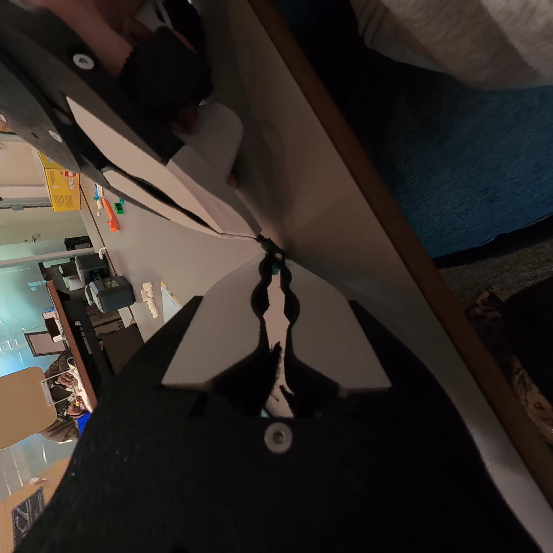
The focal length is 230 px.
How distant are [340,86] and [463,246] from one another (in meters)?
0.182

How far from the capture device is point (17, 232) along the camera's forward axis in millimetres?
3739

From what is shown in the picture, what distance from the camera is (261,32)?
0.386 feet

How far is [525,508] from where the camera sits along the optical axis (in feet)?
0.294

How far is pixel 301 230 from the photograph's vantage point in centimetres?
13.2

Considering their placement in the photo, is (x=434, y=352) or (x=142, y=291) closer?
(x=434, y=352)

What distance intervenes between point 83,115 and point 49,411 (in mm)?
1831

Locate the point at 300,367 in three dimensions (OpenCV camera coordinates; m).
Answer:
(0.007, 0.027, 0.069)

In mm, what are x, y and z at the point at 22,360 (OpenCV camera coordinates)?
(-3056, 1012, 2796)

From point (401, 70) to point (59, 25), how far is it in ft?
0.653

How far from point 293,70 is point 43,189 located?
5136 millimetres

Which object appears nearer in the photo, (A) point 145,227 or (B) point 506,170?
(B) point 506,170

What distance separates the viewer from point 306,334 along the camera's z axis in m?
0.079

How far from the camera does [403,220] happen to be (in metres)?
0.104

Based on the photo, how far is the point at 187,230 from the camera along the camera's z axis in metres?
0.235

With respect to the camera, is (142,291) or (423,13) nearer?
(423,13)

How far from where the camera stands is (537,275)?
1.884ft
